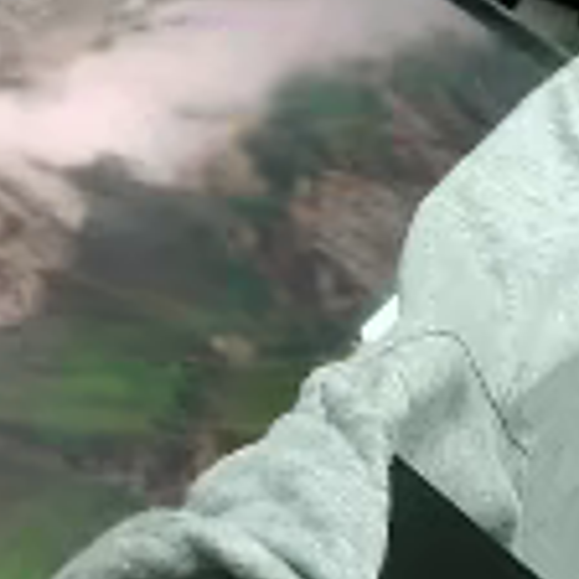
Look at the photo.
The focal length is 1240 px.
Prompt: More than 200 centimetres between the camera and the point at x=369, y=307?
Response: No.

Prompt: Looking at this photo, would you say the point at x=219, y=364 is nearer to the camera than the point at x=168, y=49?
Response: Yes.

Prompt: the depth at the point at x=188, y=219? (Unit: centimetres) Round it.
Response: 99

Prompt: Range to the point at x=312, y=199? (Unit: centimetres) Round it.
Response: 105

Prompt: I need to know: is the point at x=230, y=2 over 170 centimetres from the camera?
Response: No.

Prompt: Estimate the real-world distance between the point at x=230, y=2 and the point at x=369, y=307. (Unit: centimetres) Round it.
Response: 40

